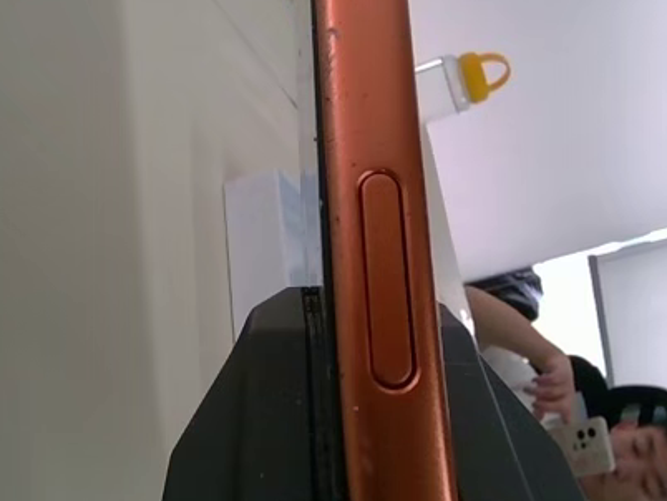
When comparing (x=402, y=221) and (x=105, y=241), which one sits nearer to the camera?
(x=402, y=221)

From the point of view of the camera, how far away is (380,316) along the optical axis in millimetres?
63

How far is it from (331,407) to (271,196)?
16.2 cm

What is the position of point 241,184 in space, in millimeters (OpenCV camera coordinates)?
(-33, -23, 229)

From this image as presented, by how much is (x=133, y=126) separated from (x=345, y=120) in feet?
0.431

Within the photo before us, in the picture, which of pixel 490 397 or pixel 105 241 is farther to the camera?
pixel 105 241

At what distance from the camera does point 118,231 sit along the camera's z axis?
163 millimetres

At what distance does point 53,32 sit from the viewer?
158 millimetres

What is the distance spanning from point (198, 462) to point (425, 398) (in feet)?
0.077

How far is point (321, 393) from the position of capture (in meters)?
0.070

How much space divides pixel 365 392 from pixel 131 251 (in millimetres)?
120

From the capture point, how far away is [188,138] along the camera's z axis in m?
0.215

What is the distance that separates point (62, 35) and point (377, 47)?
12.2 centimetres

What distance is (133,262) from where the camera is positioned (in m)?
0.166

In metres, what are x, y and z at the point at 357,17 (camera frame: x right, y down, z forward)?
(0.003, -0.025, 0.071)

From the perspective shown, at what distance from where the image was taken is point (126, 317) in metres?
0.157

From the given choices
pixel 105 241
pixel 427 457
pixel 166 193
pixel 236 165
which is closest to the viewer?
pixel 427 457

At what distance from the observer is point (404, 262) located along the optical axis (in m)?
0.065

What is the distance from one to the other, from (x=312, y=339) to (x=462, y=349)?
1.8cm

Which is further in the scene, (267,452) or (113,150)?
(113,150)

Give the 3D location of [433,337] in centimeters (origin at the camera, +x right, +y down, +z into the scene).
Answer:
(0.9, 0.8, 6.4)

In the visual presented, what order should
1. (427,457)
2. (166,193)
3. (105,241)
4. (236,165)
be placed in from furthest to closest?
(236,165) > (166,193) > (105,241) > (427,457)

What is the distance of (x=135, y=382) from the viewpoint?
0.153m
